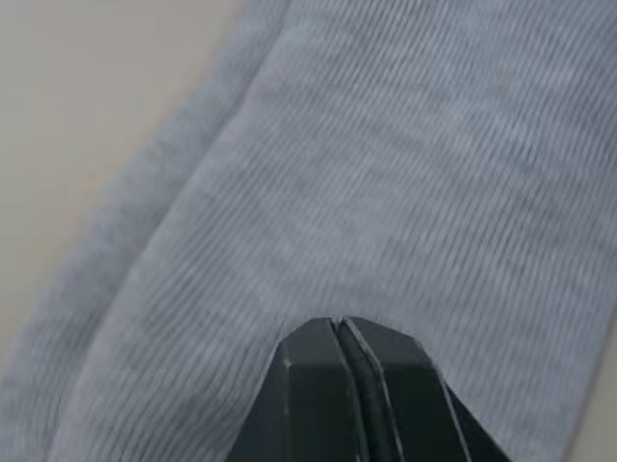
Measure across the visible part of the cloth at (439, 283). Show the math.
Physical span ≈ 7.4 cm
Edges: (155, 139), (595, 363)
Span in pixels = √((595 − 155)² + (363 − 139)²) = 494 px
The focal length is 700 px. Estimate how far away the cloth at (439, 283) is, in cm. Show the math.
Distance from the camera = focal length × physical span / span in pixels = 700 × 7.4 / 494 = 10.5 cm
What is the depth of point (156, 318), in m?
0.094
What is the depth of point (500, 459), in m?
0.064
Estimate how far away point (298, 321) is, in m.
0.096
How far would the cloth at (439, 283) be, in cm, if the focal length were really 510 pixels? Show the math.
Distance from the camera = focal length × physical span / span in pixels = 510 × 7.4 / 494 = 7.6 cm
